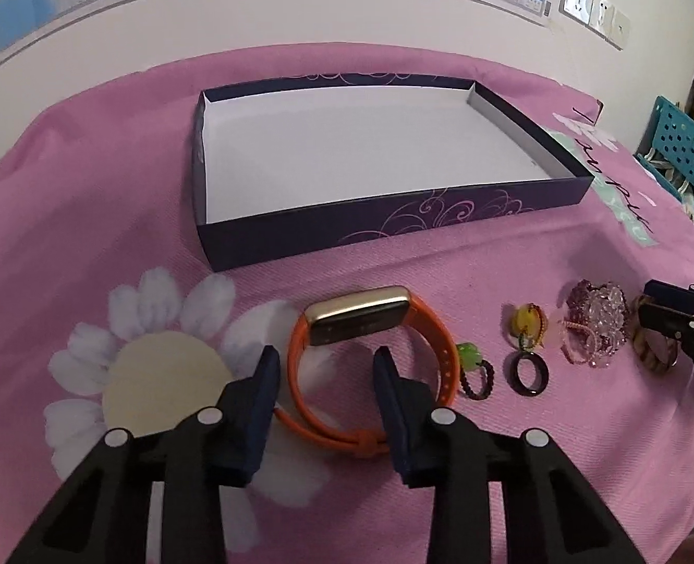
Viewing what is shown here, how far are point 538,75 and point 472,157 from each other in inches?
14.63

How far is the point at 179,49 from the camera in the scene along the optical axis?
25.6 cm

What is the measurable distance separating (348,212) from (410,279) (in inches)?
1.79

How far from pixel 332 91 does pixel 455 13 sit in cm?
24.6

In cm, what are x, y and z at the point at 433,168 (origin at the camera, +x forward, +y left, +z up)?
(22.3, -6.5, 8.3)

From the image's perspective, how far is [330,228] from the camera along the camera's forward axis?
0.506ft

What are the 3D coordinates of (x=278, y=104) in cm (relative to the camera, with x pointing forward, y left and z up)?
(25.6, 6.1, 16.1)

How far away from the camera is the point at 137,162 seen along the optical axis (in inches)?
8.13

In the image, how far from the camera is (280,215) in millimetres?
137

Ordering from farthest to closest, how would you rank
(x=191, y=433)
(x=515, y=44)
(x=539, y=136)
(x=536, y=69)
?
(x=536, y=69), (x=515, y=44), (x=539, y=136), (x=191, y=433)

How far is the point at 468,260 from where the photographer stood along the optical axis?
0.172 m

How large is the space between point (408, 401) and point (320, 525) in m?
0.058

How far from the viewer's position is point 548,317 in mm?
154

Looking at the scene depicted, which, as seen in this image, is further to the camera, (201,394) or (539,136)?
(539,136)

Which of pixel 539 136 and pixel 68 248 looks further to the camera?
pixel 539 136

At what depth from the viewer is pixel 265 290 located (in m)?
0.148

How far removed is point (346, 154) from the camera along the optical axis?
22.1 cm

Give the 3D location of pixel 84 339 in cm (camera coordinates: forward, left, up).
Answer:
(11.7, 12.9, -3.0)

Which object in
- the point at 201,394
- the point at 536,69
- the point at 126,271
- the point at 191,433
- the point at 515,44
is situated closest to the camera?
the point at 191,433

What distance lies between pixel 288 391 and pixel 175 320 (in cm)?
6.3

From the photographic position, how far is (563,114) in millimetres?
427

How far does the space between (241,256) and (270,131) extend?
0.456 ft

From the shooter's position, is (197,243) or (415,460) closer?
(415,460)
